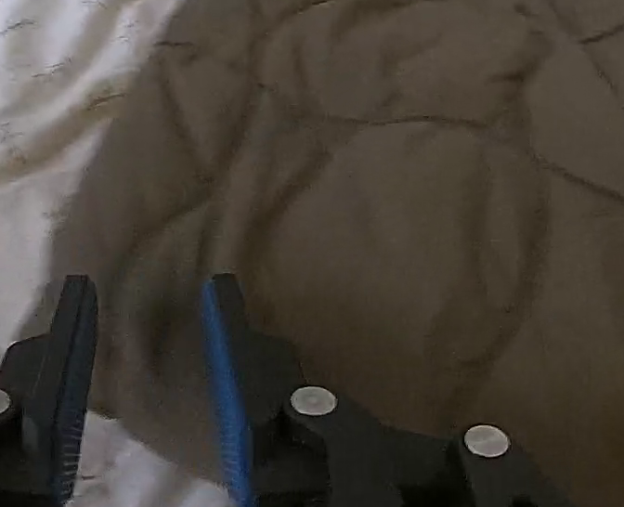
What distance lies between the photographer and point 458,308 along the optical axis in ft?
0.423

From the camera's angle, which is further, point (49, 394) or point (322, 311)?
point (322, 311)

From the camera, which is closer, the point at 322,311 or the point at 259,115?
the point at 322,311

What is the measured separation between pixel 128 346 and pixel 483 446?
93 millimetres

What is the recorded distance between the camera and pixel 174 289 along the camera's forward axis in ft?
0.439

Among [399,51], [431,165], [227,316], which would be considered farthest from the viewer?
[399,51]

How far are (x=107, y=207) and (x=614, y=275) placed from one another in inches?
5.39

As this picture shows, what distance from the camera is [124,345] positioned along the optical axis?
0.448 ft

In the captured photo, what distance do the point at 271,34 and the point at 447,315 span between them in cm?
12.7

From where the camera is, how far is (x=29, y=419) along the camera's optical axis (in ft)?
0.230

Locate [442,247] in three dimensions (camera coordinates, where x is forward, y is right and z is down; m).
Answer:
(0.135, 0.031, -0.001)

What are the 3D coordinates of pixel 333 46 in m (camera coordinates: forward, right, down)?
(0.197, 0.010, -0.073)

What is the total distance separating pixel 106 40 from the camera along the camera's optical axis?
308 millimetres

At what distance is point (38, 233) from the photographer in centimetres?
22.2

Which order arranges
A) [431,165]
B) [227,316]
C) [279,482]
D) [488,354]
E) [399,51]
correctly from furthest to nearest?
[399,51], [431,165], [488,354], [227,316], [279,482]

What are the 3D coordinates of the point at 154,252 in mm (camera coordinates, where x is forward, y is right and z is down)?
(147, -41, 0)

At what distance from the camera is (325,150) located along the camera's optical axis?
152mm

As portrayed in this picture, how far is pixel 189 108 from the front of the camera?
0.566 feet

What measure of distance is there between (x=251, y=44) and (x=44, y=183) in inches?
4.58

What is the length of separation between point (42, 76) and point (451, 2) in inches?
8.53

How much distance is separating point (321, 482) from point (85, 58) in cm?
29.1

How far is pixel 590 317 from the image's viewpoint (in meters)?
0.126
